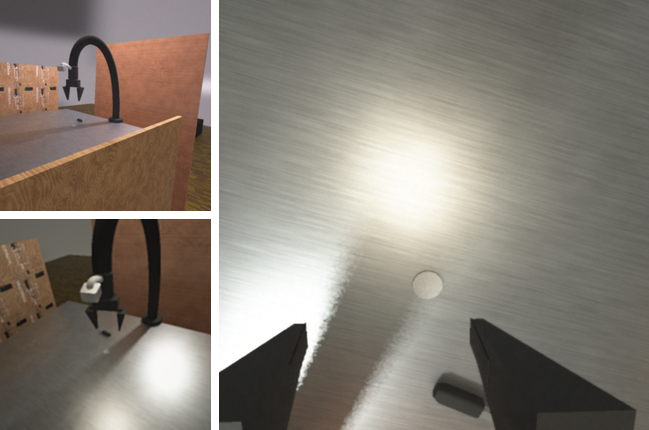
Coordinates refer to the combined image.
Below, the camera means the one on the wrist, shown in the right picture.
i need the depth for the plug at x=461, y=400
about 330 mm

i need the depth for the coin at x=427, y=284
about 311 mm

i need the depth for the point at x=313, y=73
about 263 mm

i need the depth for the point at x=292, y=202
about 285 mm

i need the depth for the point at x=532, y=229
about 310 mm

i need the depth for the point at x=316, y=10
about 253 mm

